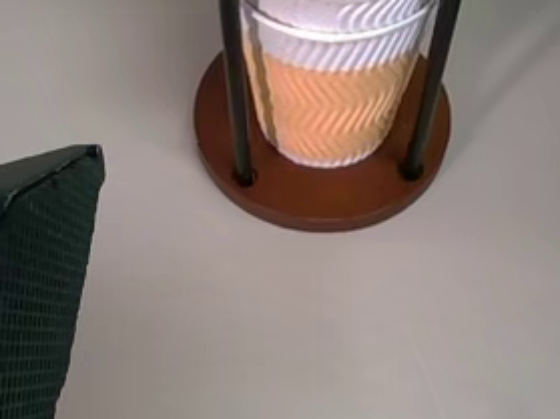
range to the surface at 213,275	29.5 cm
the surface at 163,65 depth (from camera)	34.0 cm
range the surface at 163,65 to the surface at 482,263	15.6 cm
